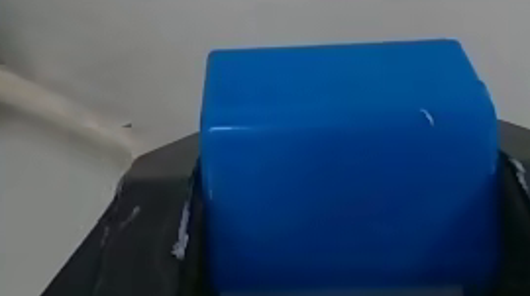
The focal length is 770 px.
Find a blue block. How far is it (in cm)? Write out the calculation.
Pixel: (346, 149)
Edge pixels: (203, 188), (498, 179)
Size in pixels = sqrt((498 - 203)^2 + (188 - 179)^2) = 295 px
True size: about 2.9 cm
Distance = focal length * true size / size in pixels = 770 * 2.9 / 295 = 7.6 cm
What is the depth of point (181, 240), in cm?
6.8
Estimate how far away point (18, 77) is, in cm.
13.5
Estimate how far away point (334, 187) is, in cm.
7.5
